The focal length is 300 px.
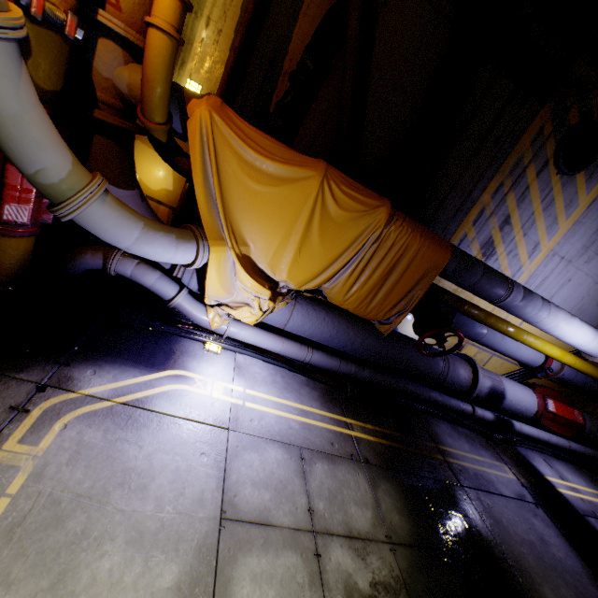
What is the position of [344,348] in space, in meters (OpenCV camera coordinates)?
(0.71, 0.78, 4.67)

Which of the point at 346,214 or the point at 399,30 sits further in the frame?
the point at 399,30

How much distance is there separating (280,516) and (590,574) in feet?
12.9

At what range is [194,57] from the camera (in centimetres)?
389

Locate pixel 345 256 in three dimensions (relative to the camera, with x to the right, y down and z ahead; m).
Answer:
(0.62, -0.57, 4.00)

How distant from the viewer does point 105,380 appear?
257cm

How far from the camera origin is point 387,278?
4324 mm

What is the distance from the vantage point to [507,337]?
5816 millimetres

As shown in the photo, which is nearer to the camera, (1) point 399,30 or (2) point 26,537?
(2) point 26,537

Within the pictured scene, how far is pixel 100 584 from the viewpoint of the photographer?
1.54 m

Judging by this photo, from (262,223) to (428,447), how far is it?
3673mm

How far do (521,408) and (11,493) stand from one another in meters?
7.40

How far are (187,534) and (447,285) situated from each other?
5.71 meters

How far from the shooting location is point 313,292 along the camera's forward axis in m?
4.56

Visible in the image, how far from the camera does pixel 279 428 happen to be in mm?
3057

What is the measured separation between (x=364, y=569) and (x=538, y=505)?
345 centimetres

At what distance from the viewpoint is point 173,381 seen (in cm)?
292

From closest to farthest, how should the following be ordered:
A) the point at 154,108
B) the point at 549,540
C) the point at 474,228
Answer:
the point at 154,108 < the point at 549,540 < the point at 474,228

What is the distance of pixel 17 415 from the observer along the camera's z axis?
202 cm

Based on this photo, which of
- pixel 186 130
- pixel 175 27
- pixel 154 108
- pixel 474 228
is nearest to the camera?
pixel 175 27

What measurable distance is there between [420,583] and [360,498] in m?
0.69

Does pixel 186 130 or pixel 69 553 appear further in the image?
pixel 186 130

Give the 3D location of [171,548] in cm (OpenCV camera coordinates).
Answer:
(-77, 151, 181)
